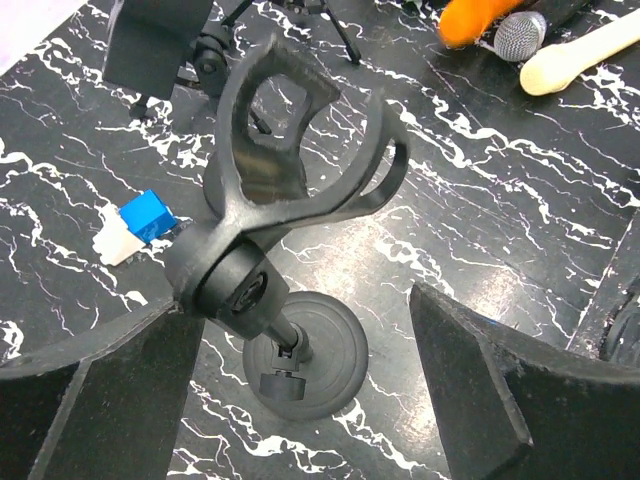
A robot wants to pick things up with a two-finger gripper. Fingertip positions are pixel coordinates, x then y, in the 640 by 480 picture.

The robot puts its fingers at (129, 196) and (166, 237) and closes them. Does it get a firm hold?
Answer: Yes

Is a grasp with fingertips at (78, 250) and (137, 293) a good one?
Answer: No

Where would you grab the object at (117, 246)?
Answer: [[121, 200], [152, 249]]

